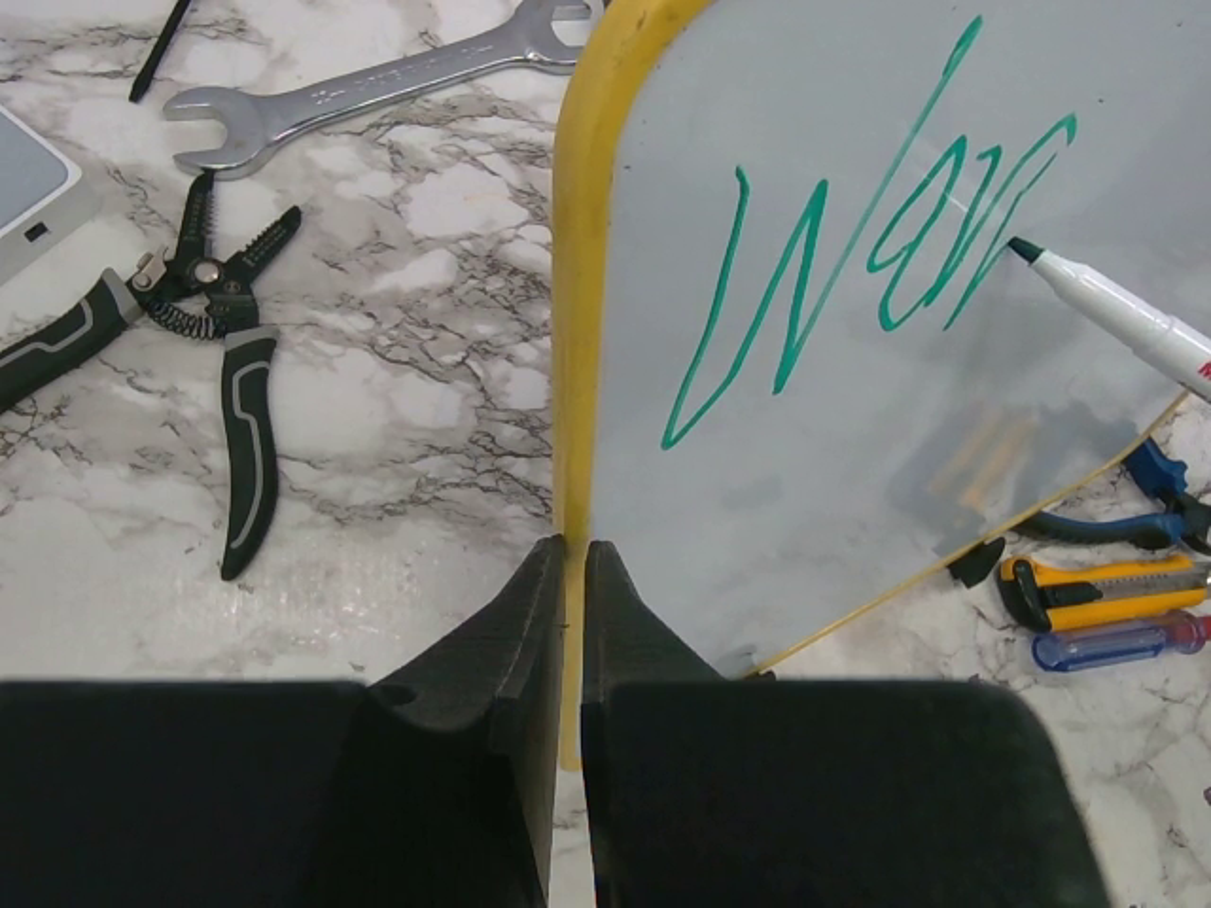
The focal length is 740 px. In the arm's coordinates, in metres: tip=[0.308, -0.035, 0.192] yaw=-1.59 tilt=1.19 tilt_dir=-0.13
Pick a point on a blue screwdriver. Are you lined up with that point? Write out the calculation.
Blue screwdriver: at (1175, 632)
Where the gripper would land if lowered straight down: (480, 628)
Gap right in the image ≈ 0.363 m
Gap up in the image ≈ 0.004 m
Image right, in the arm's axes = (cos(yaw), sin(yaw)) = (cos(-1.59), sin(-1.59)) = (-0.019, -1.000)
Image up, in the arm's axes = (-sin(yaw), cos(yaw)) = (1.000, -0.019)
Move = gap right × image right + gap up × image up = 0.363 × (-0.019, -1.000) + 0.004 × (1.000, -0.019) = (-0.003, -0.363) m
Target = tip + move = (0.308, -0.035) + (-0.003, -0.363) = (0.305, -0.398) m
Length of the move = √((-0.003)² + (-0.363)²) = 0.363 m
Lined up (within 0.02 m)? 0.363 ≥ 0.02, so no
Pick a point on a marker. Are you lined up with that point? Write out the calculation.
Marker: at (1158, 339)
Where the gripper would land if lowered straight down: (480, 628)
Gap right in the image ≈ 0.111 m
Gap up in the image ≈ 0.042 m
Image right, in the arm's axes = (cos(yaw), sin(yaw)) = (cos(-1.59), sin(-1.59)) = (-0.019, -1.000)
Image up, in the arm's axes = (-sin(yaw), cos(yaw)) = (1.000, -0.019)
Move = gap right × image right + gap up × image up = 0.111 × (-0.019, -1.000) + 0.042 × (1.000, -0.019) = (0.040, -0.112) m
Target = tip + move = (0.308, -0.035) + (0.040, -0.112) = (0.348, -0.147) m
Length of the move = √(0.040² + (-0.112)²) = 0.119 m
Lined up (within 0.02 m)? 0.119 ≥ 0.02, so no
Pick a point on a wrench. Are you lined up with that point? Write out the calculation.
Wrench: at (262, 122)
Where the gripper would land if lowered straight down: (480, 628)
Gap right in the image ≈ -0.113 m
Gap up in the image ≈ 0.223 m
Image right, in the arm's axes = (cos(yaw), sin(yaw)) = (cos(-1.59), sin(-1.59)) = (-0.019, -1.000)
Image up, in the arm's axes = (-sin(yaw), cos(yaw)) = (1.000, -0.019)
Move = gap right × image right + gap up × image up = -0.113 × (-0.019, -1.000) + 0.223 × (1.000, -0.019) = (0.225, 0.109) m
Target = tip + move = (0.308, -0.035) + (0.225, 0.109) = (0.533, 0.074) m
Length of the move = √(0.225² + 0.109²) = 0.250 m
Lined up (within 0.02 m)? 0.250 ≥ 0.02, so no
